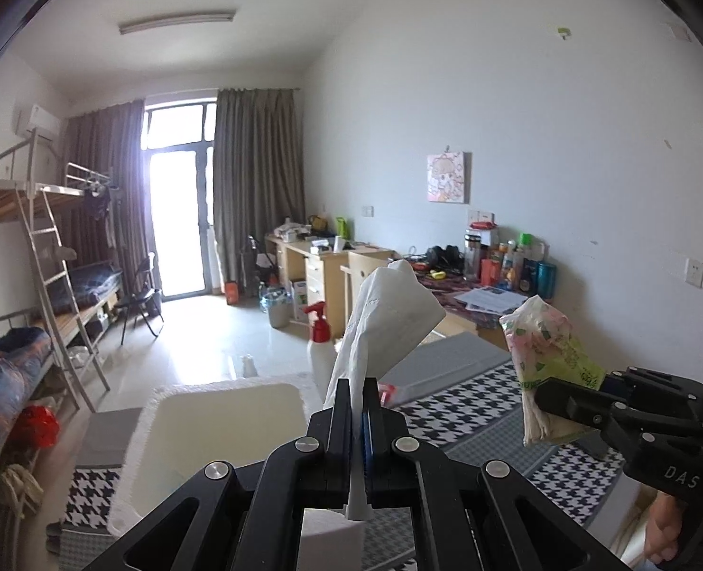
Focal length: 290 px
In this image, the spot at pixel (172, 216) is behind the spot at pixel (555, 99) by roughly 2.3 metres.
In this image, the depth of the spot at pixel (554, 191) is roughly 1.0 metres.
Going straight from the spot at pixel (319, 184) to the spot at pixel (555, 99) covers 2.7 metres.
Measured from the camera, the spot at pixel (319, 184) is 3.3 metres away.
